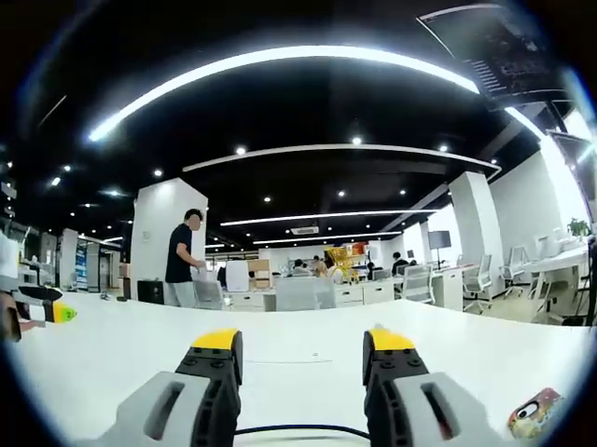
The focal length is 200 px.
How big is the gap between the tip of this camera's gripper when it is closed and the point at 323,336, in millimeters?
455

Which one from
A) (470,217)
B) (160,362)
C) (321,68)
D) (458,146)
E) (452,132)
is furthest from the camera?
(470,217)

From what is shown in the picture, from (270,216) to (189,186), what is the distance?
2664mm

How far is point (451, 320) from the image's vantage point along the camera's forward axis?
0.410 m

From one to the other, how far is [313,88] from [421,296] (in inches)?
113.82

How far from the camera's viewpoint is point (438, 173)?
3.384 metres

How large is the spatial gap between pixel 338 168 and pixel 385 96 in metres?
1.731

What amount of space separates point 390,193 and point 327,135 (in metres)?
2.655

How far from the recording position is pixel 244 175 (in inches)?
140.14

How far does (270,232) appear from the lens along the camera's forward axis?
208.42 inches

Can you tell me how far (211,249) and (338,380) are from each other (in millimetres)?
5712

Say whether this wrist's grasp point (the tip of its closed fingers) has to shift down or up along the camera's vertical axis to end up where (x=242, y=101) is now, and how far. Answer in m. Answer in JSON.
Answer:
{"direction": "up", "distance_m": 1.734}

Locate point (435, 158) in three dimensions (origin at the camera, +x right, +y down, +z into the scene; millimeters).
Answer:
(2529, -1475, 2885)

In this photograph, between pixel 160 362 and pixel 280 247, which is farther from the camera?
pixel 280 247

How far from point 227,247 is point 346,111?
4.615 m

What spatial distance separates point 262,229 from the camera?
527.6 centimetres

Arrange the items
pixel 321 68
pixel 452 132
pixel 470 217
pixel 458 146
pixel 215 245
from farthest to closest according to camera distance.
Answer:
pixel 215 245
pixel 470 217
pixel 458 146
pixel 452 132
pixel 321 68

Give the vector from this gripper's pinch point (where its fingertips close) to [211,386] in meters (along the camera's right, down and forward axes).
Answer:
(-0.052, 0.013, -0.065)

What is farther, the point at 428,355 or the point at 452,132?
the point at 452,132

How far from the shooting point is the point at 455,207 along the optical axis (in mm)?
3215

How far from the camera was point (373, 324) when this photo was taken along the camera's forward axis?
0.564 meters

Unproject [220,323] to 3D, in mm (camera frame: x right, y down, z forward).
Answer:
(-318, 344, 677)

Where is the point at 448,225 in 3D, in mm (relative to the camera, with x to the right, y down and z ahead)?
(4493, -330, 4812)

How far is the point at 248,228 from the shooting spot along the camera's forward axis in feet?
17.218

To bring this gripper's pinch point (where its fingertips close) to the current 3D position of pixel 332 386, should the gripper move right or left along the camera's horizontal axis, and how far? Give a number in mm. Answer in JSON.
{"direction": "right", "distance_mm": 38}

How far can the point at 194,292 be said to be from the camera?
7.449 feet

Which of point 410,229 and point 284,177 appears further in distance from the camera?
point 410,229
